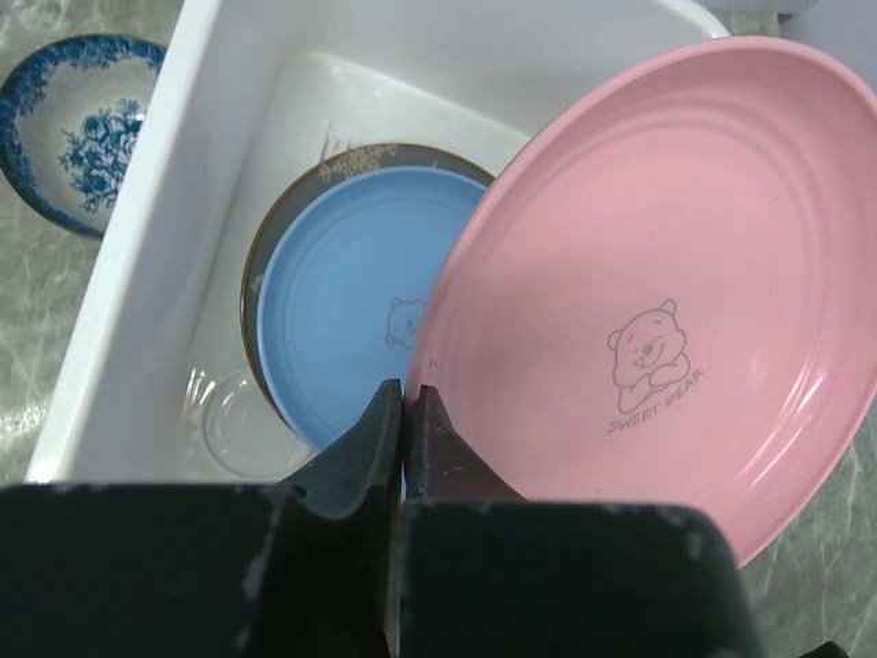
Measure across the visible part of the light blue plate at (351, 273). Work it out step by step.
Real size ≈ 17.0 cm
Opposite edges: (292, 428), (401, 167)
Size in pixels = √((401 − 292)² + (428 − 167)²) = 283 px
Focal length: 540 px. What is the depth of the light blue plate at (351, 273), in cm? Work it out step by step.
Depth = focal length × real size / size in pixels = 540 × 17.0 / 283 = 32.4 cm
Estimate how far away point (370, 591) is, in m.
0.061
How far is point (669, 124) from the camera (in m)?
0.150
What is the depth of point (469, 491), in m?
0.078
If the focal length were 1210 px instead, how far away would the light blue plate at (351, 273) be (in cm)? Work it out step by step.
Depth = focal length × real size / size in pixels = 1210 × 17.0 / 283 = 72.7 cm
